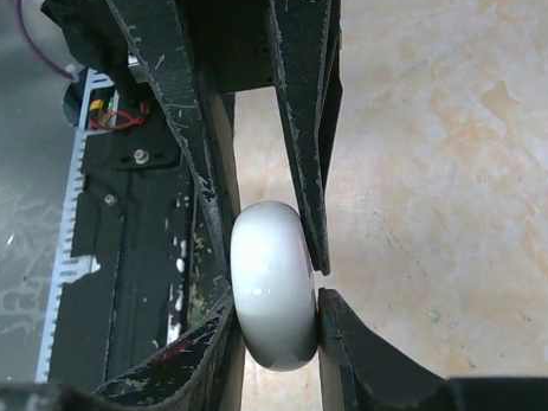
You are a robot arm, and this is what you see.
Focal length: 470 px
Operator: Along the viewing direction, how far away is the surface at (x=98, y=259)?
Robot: 42.6 centimeters
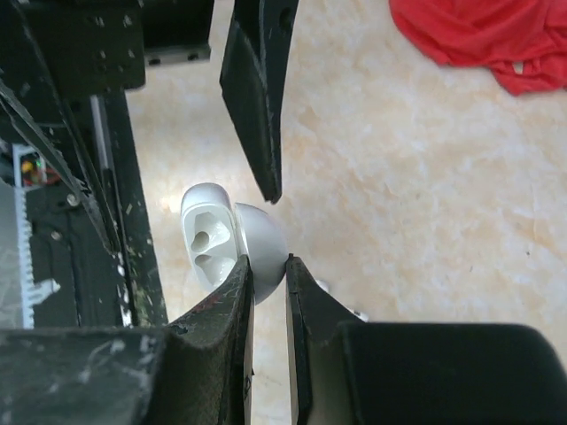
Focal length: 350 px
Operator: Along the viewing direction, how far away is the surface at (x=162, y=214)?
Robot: 44.9 centimeters
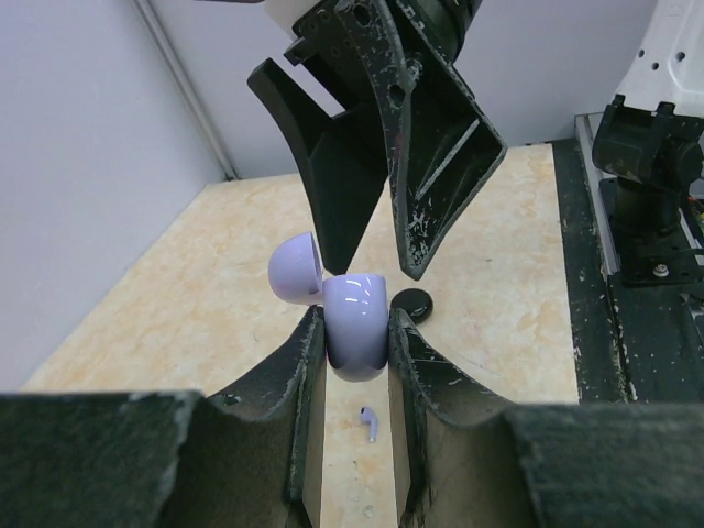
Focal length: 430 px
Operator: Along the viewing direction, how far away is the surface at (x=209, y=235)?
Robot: 77.6 centimeters
